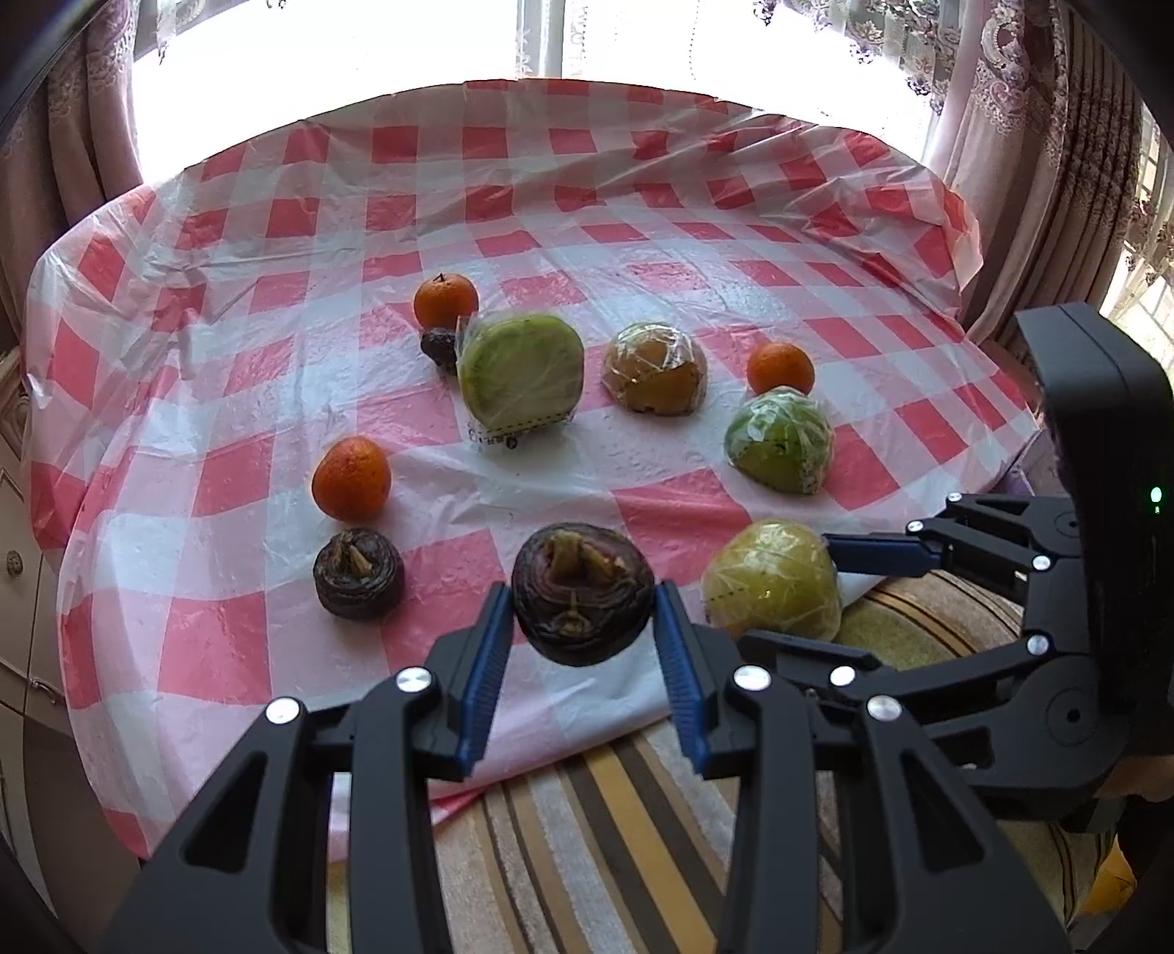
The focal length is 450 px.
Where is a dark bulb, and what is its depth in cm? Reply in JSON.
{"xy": [584, 602], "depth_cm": 11.1}
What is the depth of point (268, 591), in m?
0.169
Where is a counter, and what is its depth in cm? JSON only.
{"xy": [220, 410], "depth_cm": 23.9}
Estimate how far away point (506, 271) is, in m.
0.354
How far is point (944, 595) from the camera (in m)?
0.179
